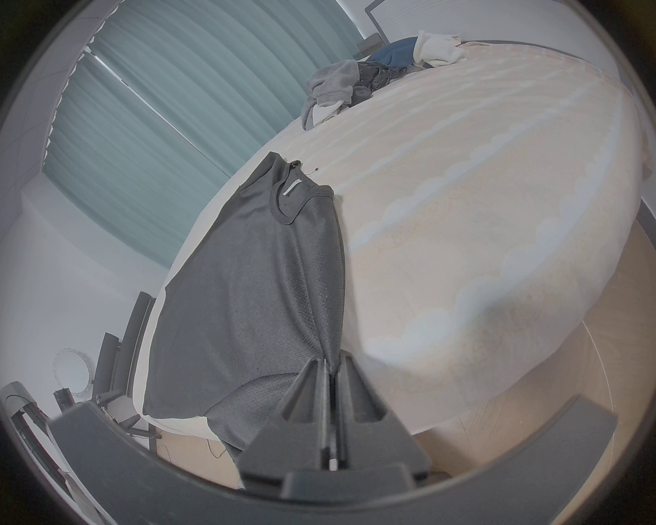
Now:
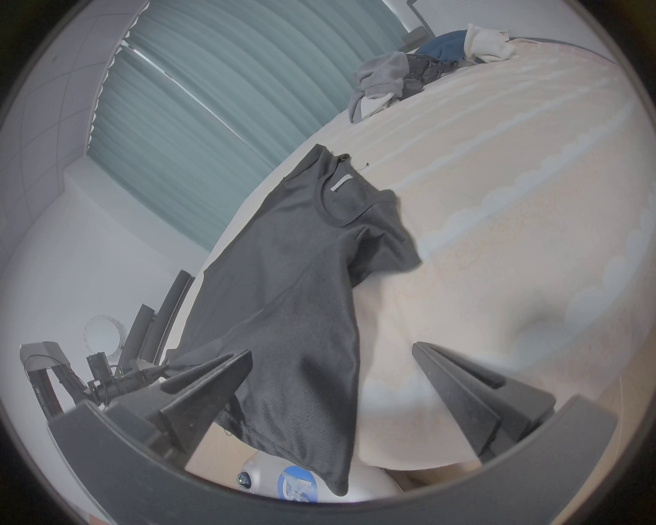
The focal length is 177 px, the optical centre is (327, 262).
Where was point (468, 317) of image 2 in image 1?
[406, 286]
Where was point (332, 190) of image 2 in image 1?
[284, 194]
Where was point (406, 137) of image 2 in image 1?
[352, 141]
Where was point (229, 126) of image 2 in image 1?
[184, 136]
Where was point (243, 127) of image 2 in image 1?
[198, 137]
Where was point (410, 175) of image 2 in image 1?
[354, 175]
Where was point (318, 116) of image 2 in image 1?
[273, 124]
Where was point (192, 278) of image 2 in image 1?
[153, 299]
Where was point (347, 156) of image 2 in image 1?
[299, 162]
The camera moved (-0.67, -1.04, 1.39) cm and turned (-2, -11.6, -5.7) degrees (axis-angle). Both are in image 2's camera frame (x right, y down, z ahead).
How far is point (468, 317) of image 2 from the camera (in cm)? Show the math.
Same point in image 1: (406, 286)
Lens distortion: too large to triangulate
Depth by eye ≈ 6.6 cm
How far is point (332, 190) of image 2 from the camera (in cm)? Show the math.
Same point in image 1: (284, 194)
Lens distortion: small
With the camera's turn undone = (284, 194) rotated by (2, 11.6, 5.7) degrees = (327, 186)
Parallax in x = 327 − 332 = -5 px, too small to triangulate
Depth by eye ≈ 22.5 cm
